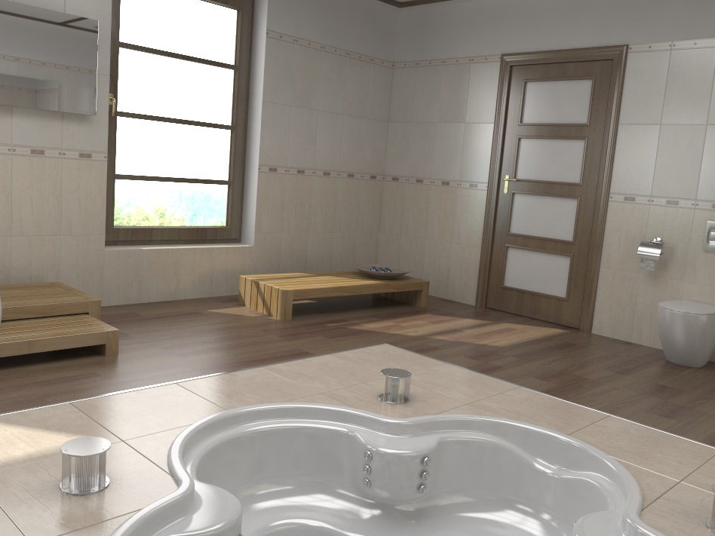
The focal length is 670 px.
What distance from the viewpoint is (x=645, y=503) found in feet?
7.69

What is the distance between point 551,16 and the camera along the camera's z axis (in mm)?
5201

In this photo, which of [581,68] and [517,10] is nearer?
[581,68]

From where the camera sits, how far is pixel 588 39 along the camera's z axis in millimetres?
4998

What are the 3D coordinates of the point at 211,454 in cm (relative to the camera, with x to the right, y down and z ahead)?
(-58, 75, 268)

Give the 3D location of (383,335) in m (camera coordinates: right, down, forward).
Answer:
(0.18, 0.45, 4.51)

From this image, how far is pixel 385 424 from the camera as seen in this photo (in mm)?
2904

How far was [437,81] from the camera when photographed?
6012mm

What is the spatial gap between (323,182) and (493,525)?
146 inches

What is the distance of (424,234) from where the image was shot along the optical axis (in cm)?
620

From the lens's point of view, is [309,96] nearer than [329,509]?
No

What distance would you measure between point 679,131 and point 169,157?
3.68 meters

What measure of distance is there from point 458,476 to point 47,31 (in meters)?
3.51

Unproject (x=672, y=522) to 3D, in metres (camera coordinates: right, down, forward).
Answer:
(1.05, 0.85, 2.22)

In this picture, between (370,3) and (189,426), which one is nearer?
(189,426)

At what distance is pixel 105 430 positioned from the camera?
103 inches

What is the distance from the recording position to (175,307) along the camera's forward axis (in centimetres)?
483

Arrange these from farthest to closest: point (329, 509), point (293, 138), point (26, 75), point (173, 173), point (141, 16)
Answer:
point (293, 138)
point (173, 173)
point (141, 16)
point (26, 75)
point (329, 509)

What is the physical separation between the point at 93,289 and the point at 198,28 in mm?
2120

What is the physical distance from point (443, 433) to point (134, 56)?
11.4ft

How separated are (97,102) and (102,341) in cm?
179

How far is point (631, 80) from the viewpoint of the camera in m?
4.78

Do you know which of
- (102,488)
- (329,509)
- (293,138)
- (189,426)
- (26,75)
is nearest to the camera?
(102,488)
